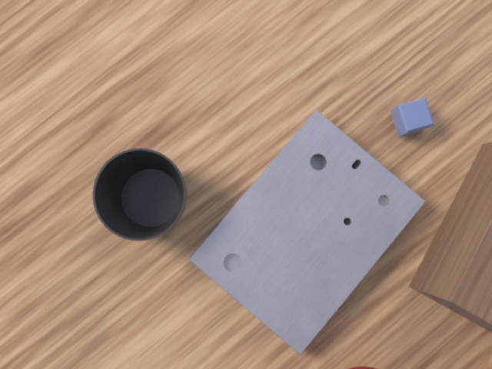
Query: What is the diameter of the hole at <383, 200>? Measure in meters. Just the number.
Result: 0.009
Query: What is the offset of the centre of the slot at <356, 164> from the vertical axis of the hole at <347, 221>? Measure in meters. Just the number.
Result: 0.043
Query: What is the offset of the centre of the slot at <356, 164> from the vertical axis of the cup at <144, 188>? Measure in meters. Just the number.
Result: 0.157
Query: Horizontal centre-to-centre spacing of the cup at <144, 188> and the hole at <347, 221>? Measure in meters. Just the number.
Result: 0.149
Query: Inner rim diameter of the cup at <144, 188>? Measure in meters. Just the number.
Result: 0.060
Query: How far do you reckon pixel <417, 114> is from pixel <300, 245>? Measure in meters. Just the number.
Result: 0.133
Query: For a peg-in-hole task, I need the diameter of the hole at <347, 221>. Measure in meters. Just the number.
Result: 0.006
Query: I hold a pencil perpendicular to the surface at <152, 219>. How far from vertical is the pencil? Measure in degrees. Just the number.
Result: 0
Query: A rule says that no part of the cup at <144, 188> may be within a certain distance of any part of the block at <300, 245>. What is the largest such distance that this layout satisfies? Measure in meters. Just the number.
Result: 0.024
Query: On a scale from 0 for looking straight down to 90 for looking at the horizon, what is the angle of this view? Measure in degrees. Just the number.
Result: 4
